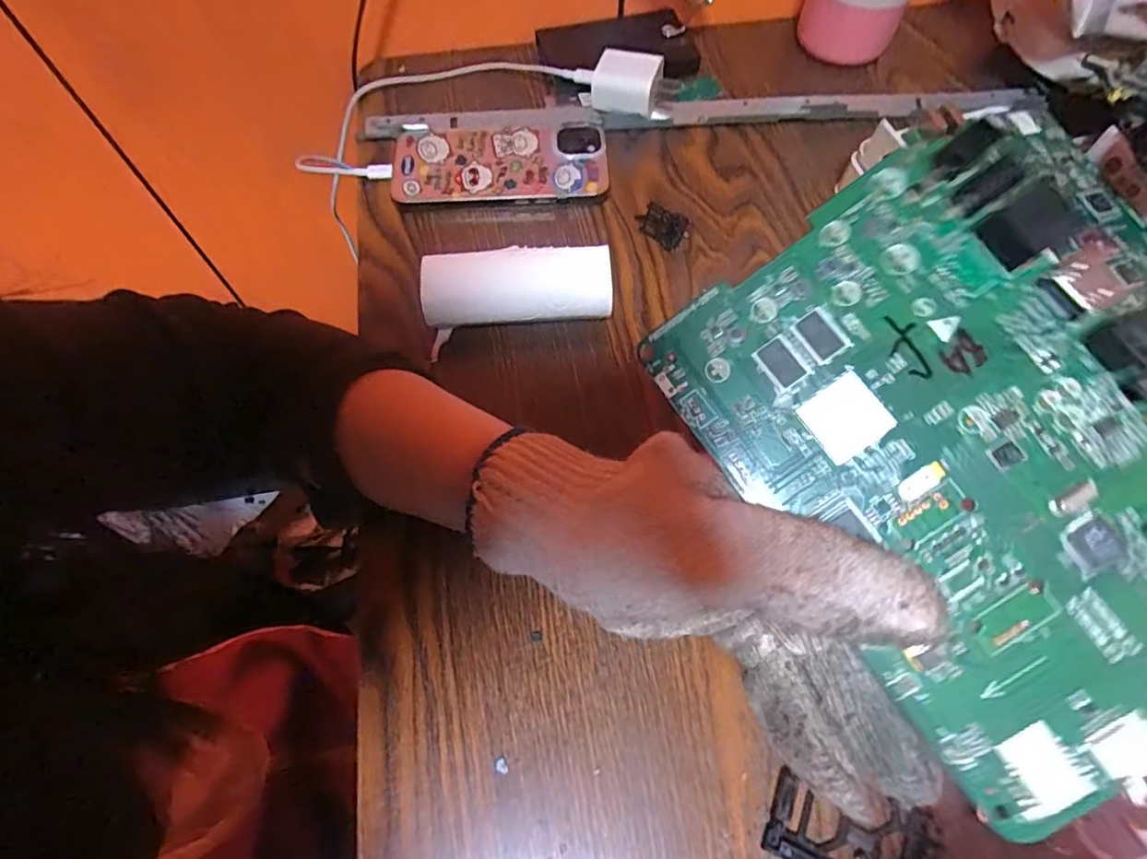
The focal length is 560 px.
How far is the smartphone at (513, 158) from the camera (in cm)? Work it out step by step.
Opposite edges: (391, 169), (607, 160)
Real size across the line of sight ≈ 15.2 cm
Size in the image = √((607 − 391)² + (169 − 160)²) = 216 px
Depth = focal length × real size ÷ size in the image = 560 × 15.2 ÷ 216 = 39.4 cm
